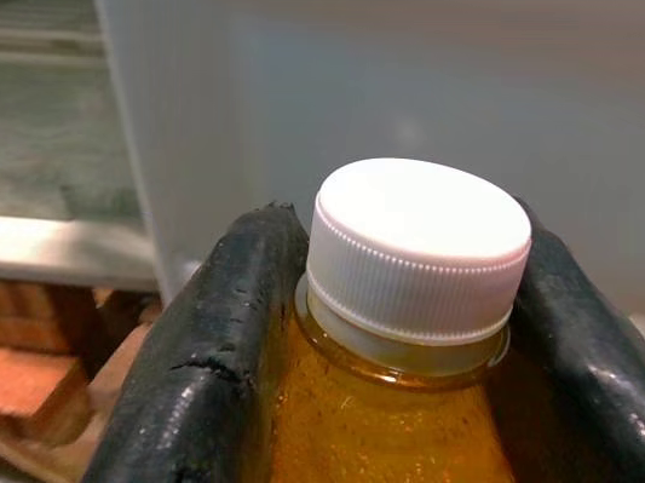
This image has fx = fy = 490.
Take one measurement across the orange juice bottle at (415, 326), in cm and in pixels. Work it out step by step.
True size ≈ 3.1 cm
Endpoints: (294, 317), (508, 333)
Size in the image = √((508 − 294)² + (333 − 317)²) = 215 px
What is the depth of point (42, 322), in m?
0.652
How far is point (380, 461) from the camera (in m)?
0.066
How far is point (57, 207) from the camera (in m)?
0.638
